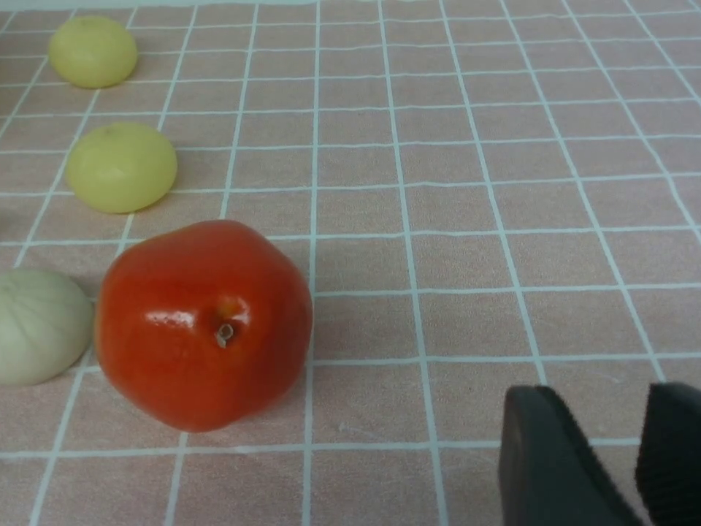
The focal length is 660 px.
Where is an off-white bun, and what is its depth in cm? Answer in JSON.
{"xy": [25, 326], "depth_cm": 26.5}
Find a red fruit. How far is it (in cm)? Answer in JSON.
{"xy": [204, 324], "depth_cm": 21.3}
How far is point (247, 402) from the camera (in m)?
0.231
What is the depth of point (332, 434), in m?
0.266
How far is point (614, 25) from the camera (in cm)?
50.5
